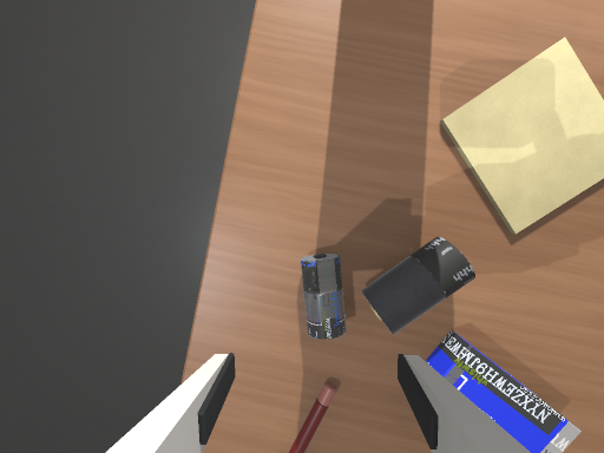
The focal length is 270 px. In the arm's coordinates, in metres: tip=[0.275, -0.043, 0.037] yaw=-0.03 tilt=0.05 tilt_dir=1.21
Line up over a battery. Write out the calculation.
Battery: at (323, 295)
Going straight down, the gripper lands at: (312, 307)
Offset right in the picture ~ 0.007 m
Offset up in the picture ~ 0.008 m
Picture right, in the arm's axes = (cos(yaw), sin(yaw)) = (cos(-0.03), sin(-0.03)) = (1.000, -0.030)
Picture up, in the arm's axes = (-sin(yaw), cos(yaw)) = (0.030, 1.000)
Move = offset right * picture right + offset up * picture up = 0.007 * (1.000, -0.030) + 0.008 * (0.030, 1.000) = (0.007, 0.008) m
Goal = tip + move = (0.275, -0.043) + (0.007, 0.008) = (0.282, -0.035) m
Distance to move = sqrt(0.007**2 + 0.008**2) = 0.011 m
Lined up before moving (within 0.02 m)? 0.011 < 0.02, so yes
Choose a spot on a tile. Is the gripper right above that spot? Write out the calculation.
Tile: at (533, 136)
Going straight down, the gripper lands at: (312, 307)
Offset right in the picture ~ 0.148 m
Offset up in the picture ~ 0.107 m
Picture right, in the arm's axes = (cos(yaw), sin(yaw)) = (cos(-0.03), sin(-0.03)) = (1.000, -0.030)
Picture up, in the arm's axes = (-sin(yaw), cos(yaw)) = (0.030, 1.000)
Move = offset right * picture right + offset up * picture up = 0.148 * (1.000, -0.030) + 0.107 * (0.030, 1.000) = (0.151, 0.103) m
Goal = tip + move = (0.275, -0.043) + (0.151, 0.103) = (0.426, 0.060) m
Distance to move = sqrt(0.151**2 + 0.103**2) = 0.183 m
Lined up (within 0.02 m)? 0.183 >= 0.02, so no
